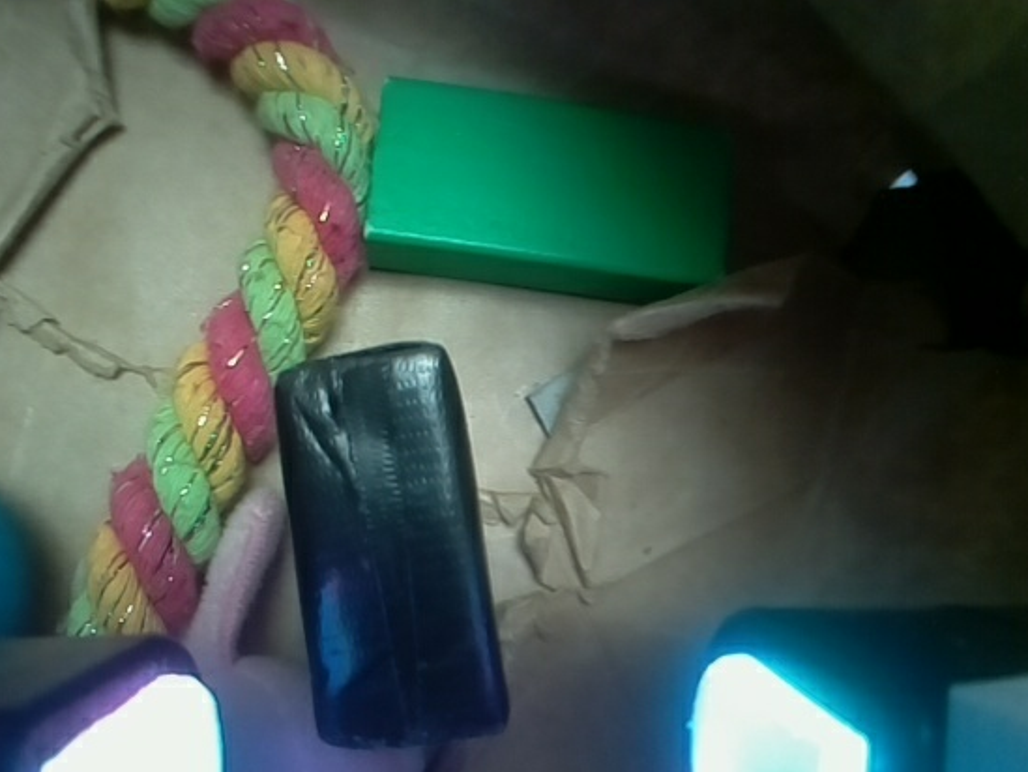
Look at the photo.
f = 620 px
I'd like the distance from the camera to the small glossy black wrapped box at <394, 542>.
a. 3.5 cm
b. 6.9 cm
b. 6.9 cm
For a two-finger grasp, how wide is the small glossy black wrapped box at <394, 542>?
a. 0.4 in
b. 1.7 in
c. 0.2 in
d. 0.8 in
d. 0.8 in
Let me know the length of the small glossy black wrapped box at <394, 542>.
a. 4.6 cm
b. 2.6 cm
a. 4.6 cm
